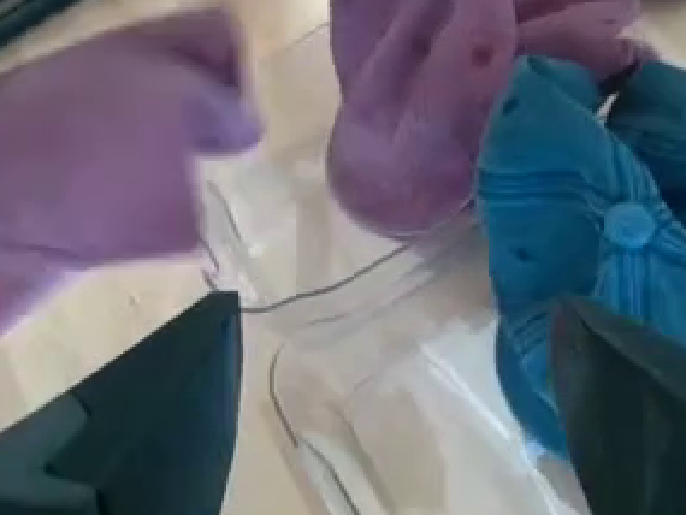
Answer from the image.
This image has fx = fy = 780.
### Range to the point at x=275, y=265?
0.550 m

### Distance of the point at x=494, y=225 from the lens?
0.359 m

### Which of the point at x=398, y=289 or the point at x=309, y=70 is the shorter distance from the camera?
The point at x=398, y=289

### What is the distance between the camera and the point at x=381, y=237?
0.541 m

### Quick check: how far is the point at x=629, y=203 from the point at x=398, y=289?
0.250 m

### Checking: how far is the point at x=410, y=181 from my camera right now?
0.419 m

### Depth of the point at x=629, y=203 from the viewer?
0.287 m

